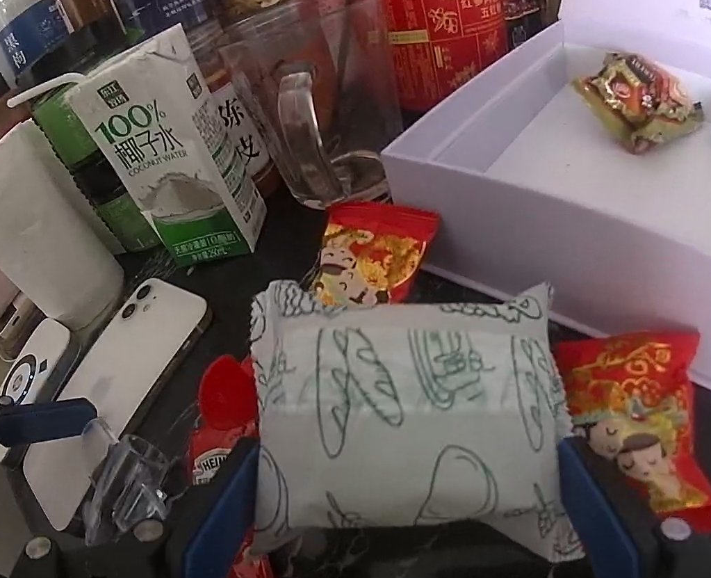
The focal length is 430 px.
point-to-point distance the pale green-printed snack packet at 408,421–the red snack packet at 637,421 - 3in.
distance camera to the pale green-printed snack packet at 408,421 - 4in.
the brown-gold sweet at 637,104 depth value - 7in.
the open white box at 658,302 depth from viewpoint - 4in.
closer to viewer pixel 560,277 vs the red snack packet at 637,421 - The red snack packet at 637,421.
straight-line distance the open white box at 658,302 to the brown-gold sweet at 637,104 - 6in.
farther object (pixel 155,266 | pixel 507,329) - Pixel 155,266.
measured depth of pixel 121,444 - 6in.
